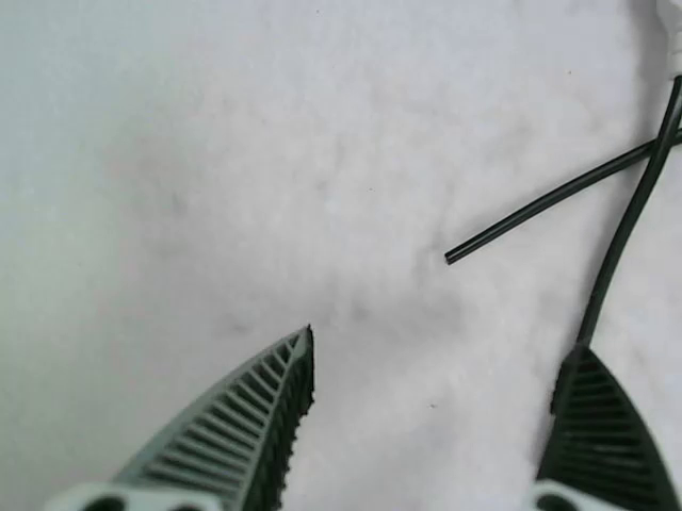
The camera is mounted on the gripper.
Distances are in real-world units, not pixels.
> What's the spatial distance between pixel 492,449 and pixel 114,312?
As the crow flies, pixel 492,449 to pixel 114,312 is 12.4 cm.
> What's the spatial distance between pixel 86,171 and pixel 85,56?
As the crow flies, pixel 86,171 to pixel 85,56 is 4.2 cm.
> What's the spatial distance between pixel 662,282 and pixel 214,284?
As the crow flies, pixel 662,282 to pixel 214,284 is 13.0 cm.
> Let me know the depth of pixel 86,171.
Pixel 86,171 is at a depth of 16.8 cm.
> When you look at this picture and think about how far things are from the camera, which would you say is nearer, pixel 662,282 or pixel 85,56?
Looking at pixel 662,282 and pixel 85,56, the camera sits closer to pixel 662,282.
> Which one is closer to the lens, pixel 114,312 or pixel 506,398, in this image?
In the comparison between pixel 114,312 and pixel 506,398, the closer to the camera is pixel 506,398.
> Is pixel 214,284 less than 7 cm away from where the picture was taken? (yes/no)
No
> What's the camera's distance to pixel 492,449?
Looking through the camera, pixel 492,449 is about 13.7 cm away.
